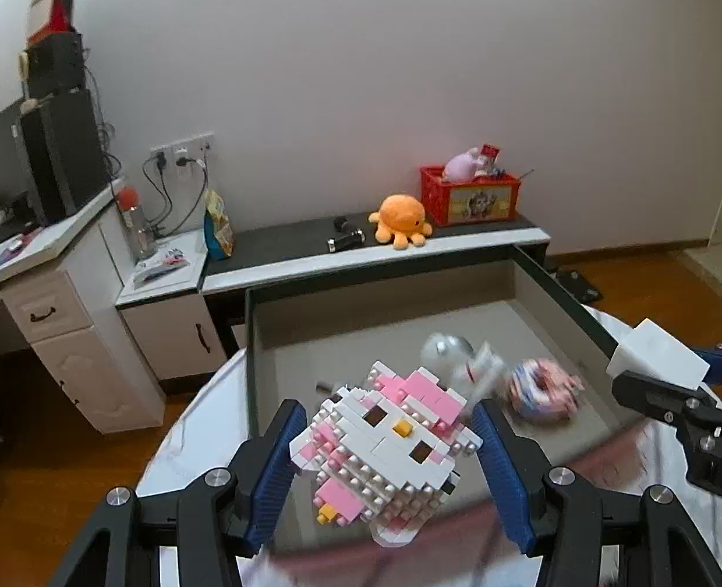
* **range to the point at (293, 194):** 1255 mm
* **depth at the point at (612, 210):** 1600 mm
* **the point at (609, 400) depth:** 234 mm
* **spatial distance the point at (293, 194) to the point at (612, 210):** 1671 mm
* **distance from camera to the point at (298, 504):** 205 mm
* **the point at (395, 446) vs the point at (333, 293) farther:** the point at (333, 293)
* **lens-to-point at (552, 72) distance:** 1134 mm
